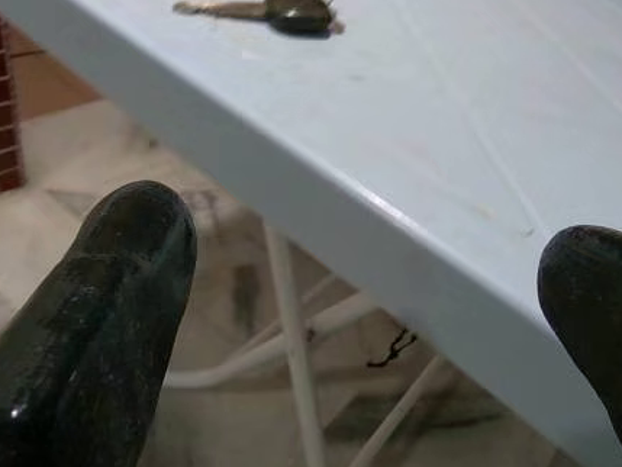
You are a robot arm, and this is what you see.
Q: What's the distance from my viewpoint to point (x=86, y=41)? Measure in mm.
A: About 279 millimeters.
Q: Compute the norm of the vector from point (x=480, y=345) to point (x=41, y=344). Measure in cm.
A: About 16.7 centimeters.
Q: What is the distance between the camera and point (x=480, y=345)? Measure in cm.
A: About 20.2 centimeters.
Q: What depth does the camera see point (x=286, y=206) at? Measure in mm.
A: About 237 millimeters.
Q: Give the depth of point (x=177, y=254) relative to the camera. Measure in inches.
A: About 3.7 inches.
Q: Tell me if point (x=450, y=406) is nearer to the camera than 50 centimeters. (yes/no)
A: No.
